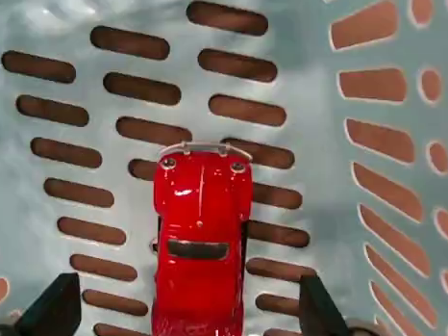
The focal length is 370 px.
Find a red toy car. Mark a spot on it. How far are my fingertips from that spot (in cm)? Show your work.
Where the fingertips would meet: at (192, 280), depth ≈ 15.6 cm
Red toy car: at (202, 251), depth ≈ 15.2 cm
Forward = object depth - fingertip depth = 15.2 - 15.6 = -0.4 cm
Right of the fingertips ≈ 0.4 cm
Down from the fingertips ≈ -1.3 cm
Straight-line distance = sqrt(forward^2 + right^2 + down^2) = sqrt((-0.4)^2 + 0.4^2 + (-1.3)^2) = 1.4 cm
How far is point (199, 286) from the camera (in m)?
0.155
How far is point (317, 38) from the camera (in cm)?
16.4
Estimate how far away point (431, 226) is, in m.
0.110
